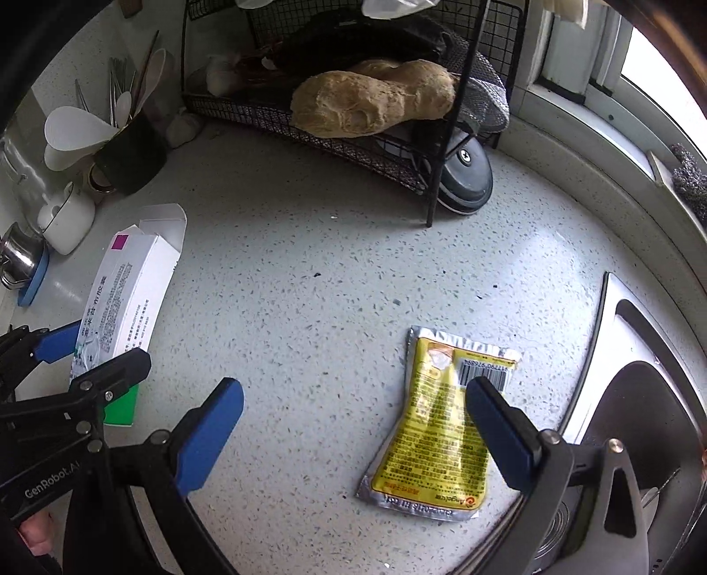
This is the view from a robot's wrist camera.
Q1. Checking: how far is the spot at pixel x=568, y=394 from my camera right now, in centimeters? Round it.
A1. 14 cm

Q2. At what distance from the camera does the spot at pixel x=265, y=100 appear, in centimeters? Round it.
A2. 21 cm

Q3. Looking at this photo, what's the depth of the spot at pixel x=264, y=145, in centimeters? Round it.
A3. 26 cm

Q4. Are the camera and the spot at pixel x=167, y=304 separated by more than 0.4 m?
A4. No

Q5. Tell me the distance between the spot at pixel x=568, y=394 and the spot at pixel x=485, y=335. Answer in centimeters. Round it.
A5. 8 cm

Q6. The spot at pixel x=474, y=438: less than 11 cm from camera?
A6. No

